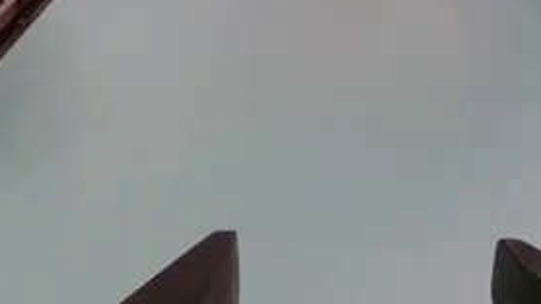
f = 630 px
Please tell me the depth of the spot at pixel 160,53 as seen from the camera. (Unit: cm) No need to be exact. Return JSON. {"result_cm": 35}
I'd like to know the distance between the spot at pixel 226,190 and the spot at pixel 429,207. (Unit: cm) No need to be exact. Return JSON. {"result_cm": 10}
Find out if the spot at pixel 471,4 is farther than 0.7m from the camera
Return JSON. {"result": false}
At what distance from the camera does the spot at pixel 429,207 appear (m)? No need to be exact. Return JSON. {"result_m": 0.32}
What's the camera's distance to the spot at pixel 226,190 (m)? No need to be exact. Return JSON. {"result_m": 0.31}
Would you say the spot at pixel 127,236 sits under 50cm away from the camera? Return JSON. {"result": true}
